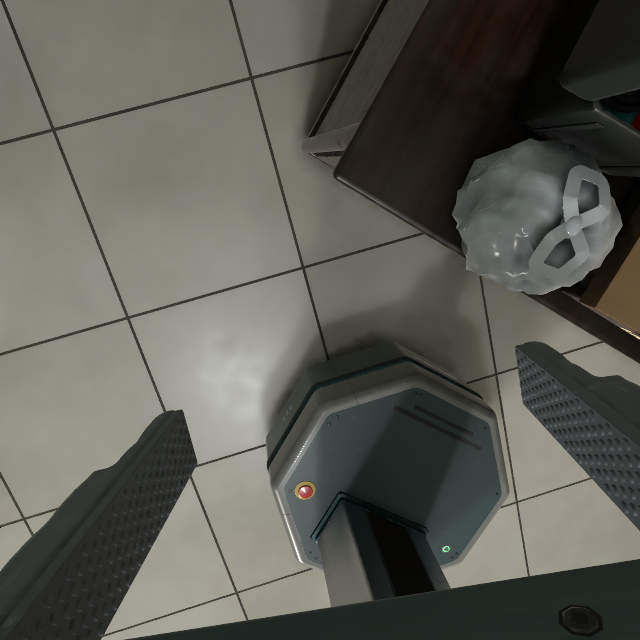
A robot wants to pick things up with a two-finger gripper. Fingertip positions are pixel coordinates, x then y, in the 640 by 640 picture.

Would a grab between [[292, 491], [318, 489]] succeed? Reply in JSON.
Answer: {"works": true}

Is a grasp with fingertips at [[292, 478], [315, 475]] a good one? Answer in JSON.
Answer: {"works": false, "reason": "misses"}

